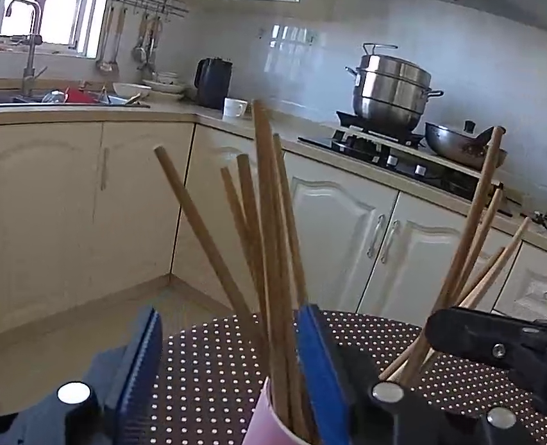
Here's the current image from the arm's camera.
Can you tell me which is farther away, the surface at (437, 101) or the surface at (42, 433)? Use a full sentence.
Answer: Of the pair the surface at (437, 101) and the surface at (42, 433), the one farther out is the surface at (437, 101).
Is the surface at (359, 26) or is the surface at (413, 241) the farther one from the camera? Use a full sentence.
Answer: Between the surface at (359, 26) and the surface at (413, 241), the greater distance from the camera belongs to the surface at (359, 26).
Depth ordering question: the surface at (54, 29) in front of the surface at (431, 299) relative to the camera?
Answer: nope
